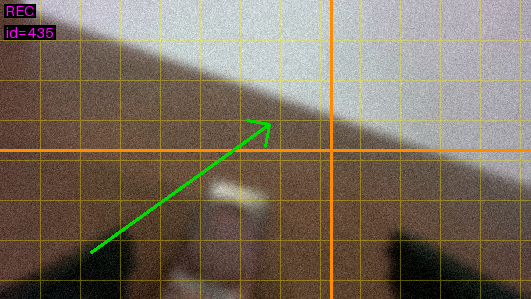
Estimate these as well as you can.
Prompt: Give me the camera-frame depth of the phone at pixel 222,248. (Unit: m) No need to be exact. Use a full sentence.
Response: The distance from the camera to the phone at pixel 222,248 is 0.26 m.

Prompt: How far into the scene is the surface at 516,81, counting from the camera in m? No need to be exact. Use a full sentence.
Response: The range from the camera to the surface at 516,81 is 0.54 m.

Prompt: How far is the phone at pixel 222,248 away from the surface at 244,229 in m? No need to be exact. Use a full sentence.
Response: Between the phone at pixel 222,248 and the surface at 244,229, the distance is 0.03 m.

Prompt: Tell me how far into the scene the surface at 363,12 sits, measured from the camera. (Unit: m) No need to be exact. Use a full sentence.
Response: Looking through the camera, the surface at 363,12 is about 0.50 m away.

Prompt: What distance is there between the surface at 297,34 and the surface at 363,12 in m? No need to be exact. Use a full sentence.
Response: The straight-line distance between the surface at 297,34 and the surface at 363,12 is 0.13 m.

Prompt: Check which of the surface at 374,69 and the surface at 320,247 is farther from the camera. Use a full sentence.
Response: Measured from the camera, the farther of the surface at 374,69 and the surface at 320,247 is the surface at 374,69.

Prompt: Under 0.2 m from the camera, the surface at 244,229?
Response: no

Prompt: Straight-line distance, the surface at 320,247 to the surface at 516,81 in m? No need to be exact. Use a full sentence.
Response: A string stretched from the surface at 320,247 to the surface at 516,81 would measure 0.56 m.

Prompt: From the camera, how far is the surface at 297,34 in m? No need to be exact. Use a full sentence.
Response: The camera sees the surface at 297,34 at a depth of 0.52 m.

